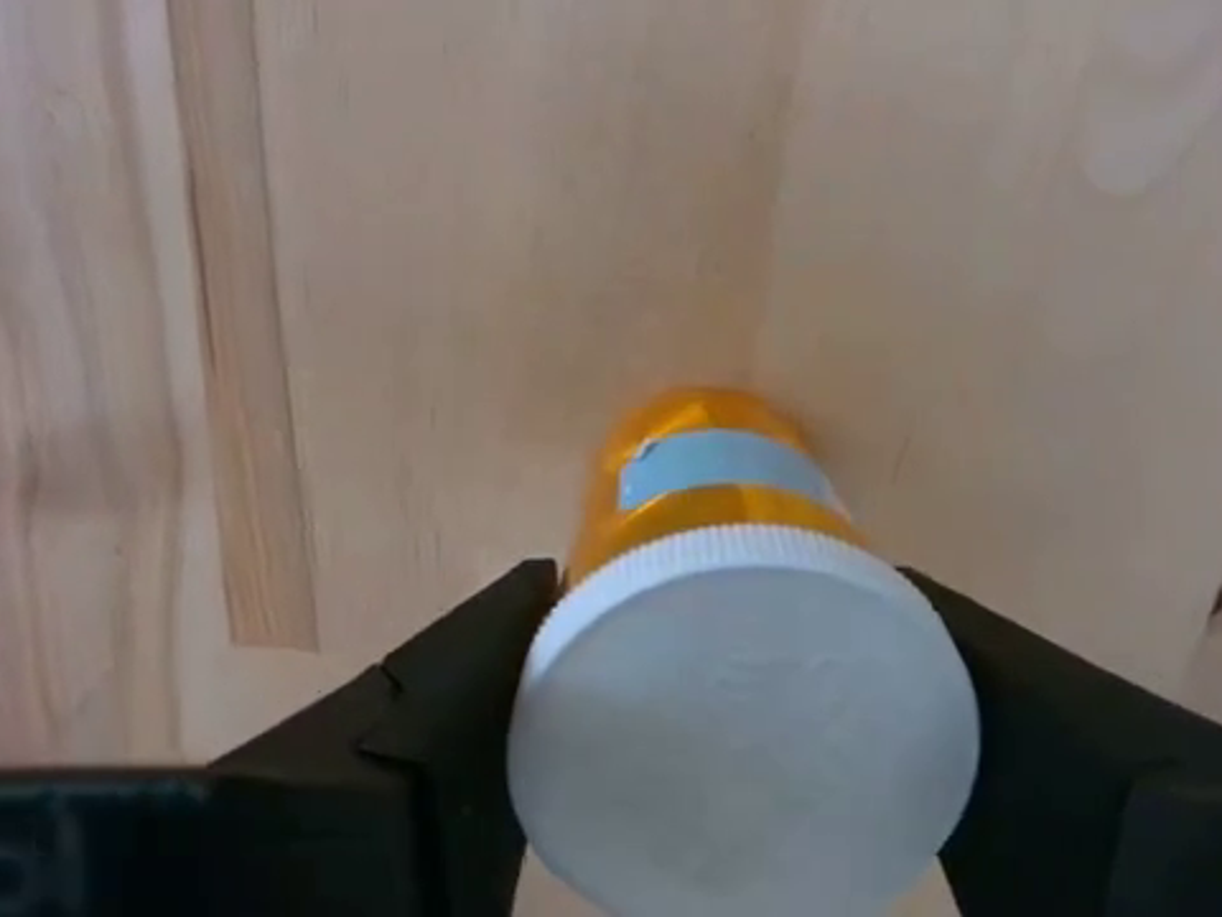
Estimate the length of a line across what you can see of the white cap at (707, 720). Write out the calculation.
Real size ≈ 4.2 cm
Opposite edges: (512, 720), (976, 720)
Size in pixels = 976 - 512 = 464 px
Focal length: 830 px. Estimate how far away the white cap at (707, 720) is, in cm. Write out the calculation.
Depth = focal length · real size / size in pixels = 830 · 4.2 / 464 = 7.5 cm
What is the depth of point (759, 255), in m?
0.13
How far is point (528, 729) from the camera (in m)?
0.07
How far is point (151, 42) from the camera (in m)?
0.12
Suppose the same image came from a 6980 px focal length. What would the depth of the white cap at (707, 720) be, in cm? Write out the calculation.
Depth = focal length · real size / size in pixels = 6980 · 4.2 / 464 = 63.2 cm
